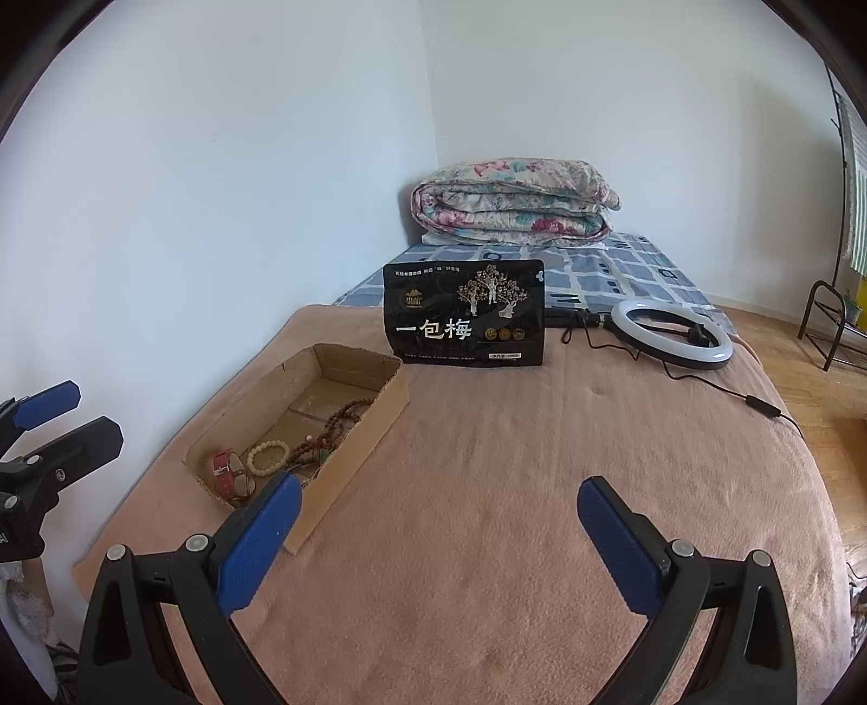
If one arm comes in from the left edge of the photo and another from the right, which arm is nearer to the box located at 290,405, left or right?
left

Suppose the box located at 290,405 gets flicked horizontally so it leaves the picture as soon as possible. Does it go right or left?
left

